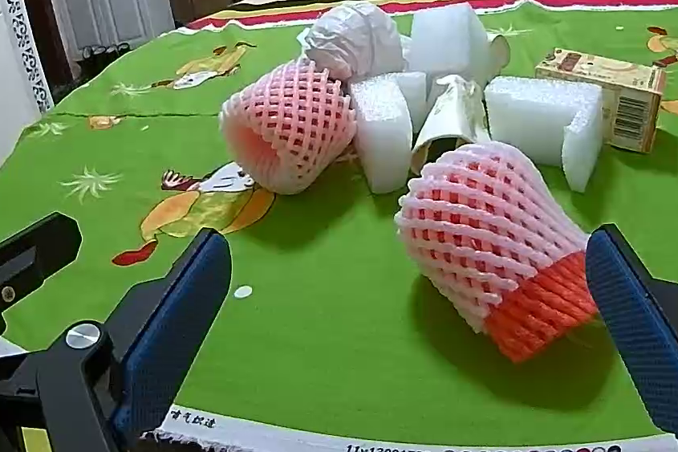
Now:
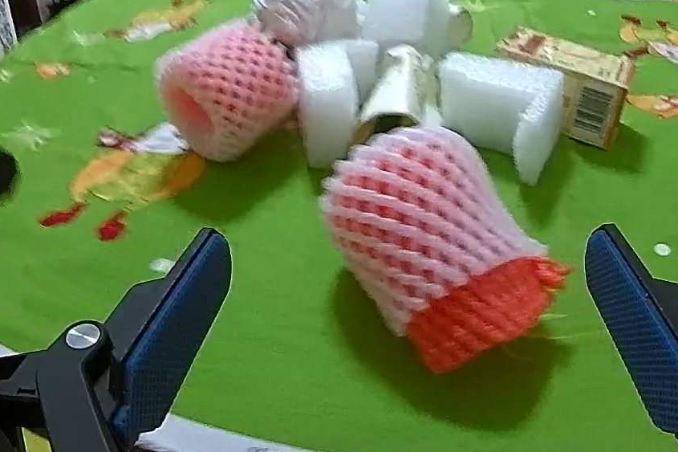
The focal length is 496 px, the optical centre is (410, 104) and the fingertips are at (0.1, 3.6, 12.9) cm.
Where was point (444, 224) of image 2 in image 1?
[511, 225]
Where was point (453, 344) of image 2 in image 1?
[528, 332]
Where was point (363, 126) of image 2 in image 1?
[419, 151]
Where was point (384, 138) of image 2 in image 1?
[450, 155]
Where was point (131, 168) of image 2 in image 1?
[198, 207]
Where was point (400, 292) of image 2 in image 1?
[477, 290]
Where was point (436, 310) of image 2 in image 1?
[510, 303]
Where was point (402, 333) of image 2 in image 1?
[480, 328]
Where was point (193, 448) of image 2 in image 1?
out of view
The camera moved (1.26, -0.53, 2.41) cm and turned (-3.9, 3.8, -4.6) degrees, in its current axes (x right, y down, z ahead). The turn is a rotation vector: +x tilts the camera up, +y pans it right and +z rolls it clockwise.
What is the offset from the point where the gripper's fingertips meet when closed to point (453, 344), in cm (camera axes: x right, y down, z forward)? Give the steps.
Same point in image 1: (528, 332)
Lens distortion: too large to triangulate
Depth by eye ≈ 16.7 cm
Right of the camera ≈ 1.6 cm
Down from the camera ≈ 8.8 cm
From the fingertips = (right, down, depth) - fingertips = (1.6, 8.8, 16.7) - (0.1, 3.6, 12.9) = (1.5, 5.2, 3.8) cm
Would closing now pinch that exact spot? no
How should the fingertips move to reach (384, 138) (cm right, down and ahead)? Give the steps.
Same point in image 1: (450, 155)
Lens distortion: small
With the camera's turn undone = (450, 155) rotated by (3.9, -3.8, 4.6) degrees = (414, 123)
Parallax in x = 414 - 384 = 30 px
Pixels from centre = 414 - 410 = 4 px
Depth = (focal length × move right - pixels from centre × move ahead) / parallax = (496 × 1.26 - 4 × 2.41) / 30 = (624.96 - 9.64) / 30 = 615.32 / 30 = 20.5 cm
Right of the camera = (x - centre x) × depth / focal length = (384 - 410) × 20.5 / 496 = -1.1 cm
Down from the camera = (y - centre y) × depth / focal length = (138 - 104) × 20.5 / 496 = 1.4 cm
From the fingertips = (right, down, depth) - fingertips = (-1.1, 1.4, 20.5) - (0.1, 3.6, 12.9) = (-1.2, -2.2, 7.6) cm
Would closing now pinch that exact spot? no
